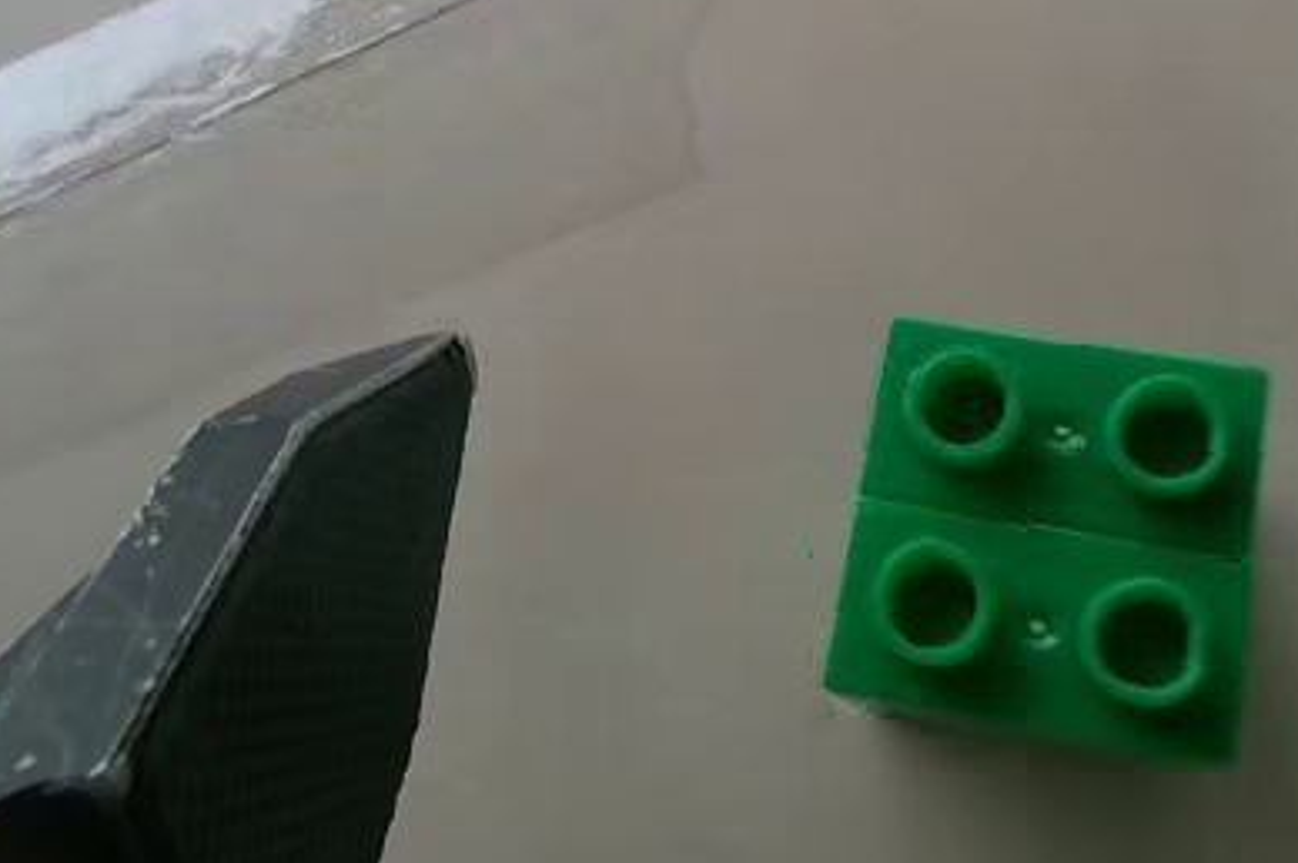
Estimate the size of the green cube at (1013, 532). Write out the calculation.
Physical size ~ 3.0 cm
Endpoints: (860, 507), (1249, 572)
Apparent size = sqrt((1249 - 860)**2 + (572 - 507)**2) = 394 px
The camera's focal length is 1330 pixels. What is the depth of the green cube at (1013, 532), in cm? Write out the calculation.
Distance = focal length * physical size / apparent size = 1330 * 3.0 / 394 = 10.1 cm
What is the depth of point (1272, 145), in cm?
14.2
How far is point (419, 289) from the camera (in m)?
0.149
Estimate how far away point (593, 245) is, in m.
0.149
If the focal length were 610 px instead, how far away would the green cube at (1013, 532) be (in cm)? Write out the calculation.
Distance = focal length * physical size / apparent size = 610 * 3.0 / 394 = 4.6 cm
